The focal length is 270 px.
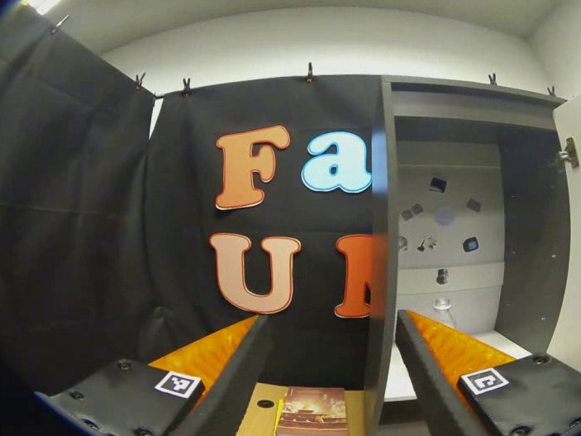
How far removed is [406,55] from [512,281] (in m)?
1.601

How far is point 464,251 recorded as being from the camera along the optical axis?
1.909ft

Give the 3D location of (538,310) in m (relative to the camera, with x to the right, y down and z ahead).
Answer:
(0.527, 0.258, 0.355)

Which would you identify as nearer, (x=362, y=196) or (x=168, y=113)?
(x=362, y=196)

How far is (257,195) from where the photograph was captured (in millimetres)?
916

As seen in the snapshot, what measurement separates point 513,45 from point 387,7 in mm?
1072

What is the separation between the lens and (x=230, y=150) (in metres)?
0.954

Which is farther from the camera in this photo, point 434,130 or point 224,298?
point 224,298

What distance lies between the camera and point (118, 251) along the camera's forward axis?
0.804 m

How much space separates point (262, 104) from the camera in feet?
3.097

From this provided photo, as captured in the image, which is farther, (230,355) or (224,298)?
(224,298)

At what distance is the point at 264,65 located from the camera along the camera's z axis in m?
1.482

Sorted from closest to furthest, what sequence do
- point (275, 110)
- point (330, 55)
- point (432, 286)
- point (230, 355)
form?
1. point (230, 355)
2. point (432, 286)
3. point (275, 110)
4. point (330, 55)

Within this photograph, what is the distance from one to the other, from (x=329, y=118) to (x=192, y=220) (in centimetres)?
67.4

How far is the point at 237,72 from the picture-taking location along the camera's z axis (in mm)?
1498

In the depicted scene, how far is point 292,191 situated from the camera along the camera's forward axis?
2.904ft

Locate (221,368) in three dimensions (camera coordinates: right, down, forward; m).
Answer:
(-0.034, 0.078, 0.101)

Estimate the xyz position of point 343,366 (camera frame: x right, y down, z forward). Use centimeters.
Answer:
(16.0, 60.1, 79.1)

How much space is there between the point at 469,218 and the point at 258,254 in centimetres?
67.6

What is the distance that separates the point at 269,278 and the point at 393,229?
24.57 inches

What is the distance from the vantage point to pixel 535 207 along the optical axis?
408 millimetres

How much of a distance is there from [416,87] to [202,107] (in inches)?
36.27

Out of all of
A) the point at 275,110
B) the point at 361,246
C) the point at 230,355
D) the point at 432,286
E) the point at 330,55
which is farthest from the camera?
the point at 330,55
